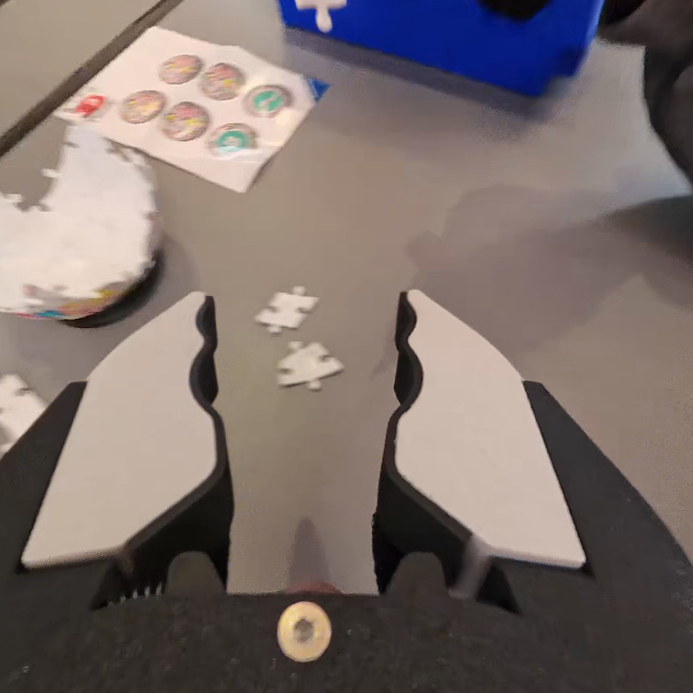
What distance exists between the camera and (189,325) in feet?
0.34

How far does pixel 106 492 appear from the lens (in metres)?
0.07

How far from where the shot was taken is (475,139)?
1.213 feet

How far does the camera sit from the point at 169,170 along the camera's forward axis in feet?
1.14

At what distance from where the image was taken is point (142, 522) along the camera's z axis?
0.06 m

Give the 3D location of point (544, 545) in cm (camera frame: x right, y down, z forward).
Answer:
(2.7, 2.8, 6.5)

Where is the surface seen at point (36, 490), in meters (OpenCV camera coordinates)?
(-0.049, 0.022, 0.066)

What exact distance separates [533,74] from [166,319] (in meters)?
0.40

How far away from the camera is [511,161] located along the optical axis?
1.183 feet

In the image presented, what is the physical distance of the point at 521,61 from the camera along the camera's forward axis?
14.45 inches

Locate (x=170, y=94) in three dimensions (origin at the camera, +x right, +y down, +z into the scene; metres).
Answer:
(-0.167, -0.235, 0.382)

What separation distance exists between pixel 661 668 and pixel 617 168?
0.40 metres

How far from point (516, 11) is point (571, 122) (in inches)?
6.70

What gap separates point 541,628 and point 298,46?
491mm

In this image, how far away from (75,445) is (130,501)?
0.02 metres

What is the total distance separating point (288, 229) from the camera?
1.078 ft

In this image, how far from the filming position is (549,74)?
0.37 m
